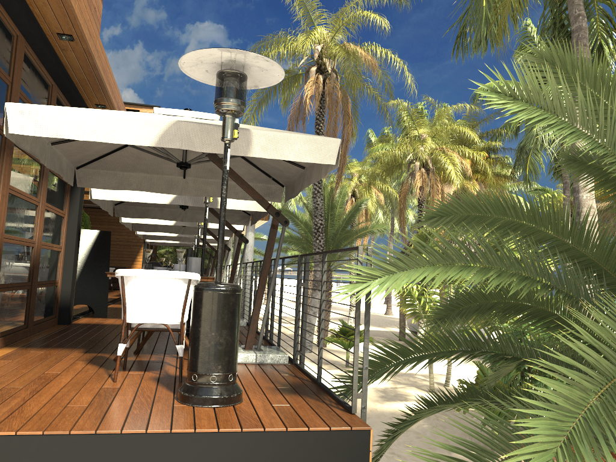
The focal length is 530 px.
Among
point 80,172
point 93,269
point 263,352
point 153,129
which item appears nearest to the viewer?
point 153,129

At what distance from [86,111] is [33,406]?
1968 mm

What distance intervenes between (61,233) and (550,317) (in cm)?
591

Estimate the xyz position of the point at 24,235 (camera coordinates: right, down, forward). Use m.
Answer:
(-2.88, 0.15, 5.42)

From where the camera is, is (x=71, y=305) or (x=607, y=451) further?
(x=71, y=305)

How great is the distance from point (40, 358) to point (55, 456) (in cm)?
220

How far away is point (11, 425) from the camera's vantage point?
2597mm

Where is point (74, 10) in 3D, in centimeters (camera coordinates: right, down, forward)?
(-203, -183, 463)

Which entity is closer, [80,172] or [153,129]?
[153,129]

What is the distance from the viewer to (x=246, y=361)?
4721 mm

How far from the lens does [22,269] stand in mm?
5444

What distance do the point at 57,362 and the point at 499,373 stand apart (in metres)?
3.96

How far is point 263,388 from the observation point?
12.2 ft

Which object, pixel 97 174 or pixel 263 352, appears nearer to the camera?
pixel 263 352

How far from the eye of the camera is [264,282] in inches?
200

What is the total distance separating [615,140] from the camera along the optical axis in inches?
112

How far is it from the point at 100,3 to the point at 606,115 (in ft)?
22.5

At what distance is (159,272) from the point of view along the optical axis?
3758 mm

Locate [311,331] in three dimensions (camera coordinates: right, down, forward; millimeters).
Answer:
(113, 3776, 18254)

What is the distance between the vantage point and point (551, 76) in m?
2.72

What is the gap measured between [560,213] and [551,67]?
41.7 inches

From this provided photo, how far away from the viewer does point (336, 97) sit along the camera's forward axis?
18073 millimetres

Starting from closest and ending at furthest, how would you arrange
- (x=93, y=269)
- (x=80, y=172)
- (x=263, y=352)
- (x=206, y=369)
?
(x=206, y=369) < (x=263, y=352) < (x=80, y=172) < (x=93, y=269)
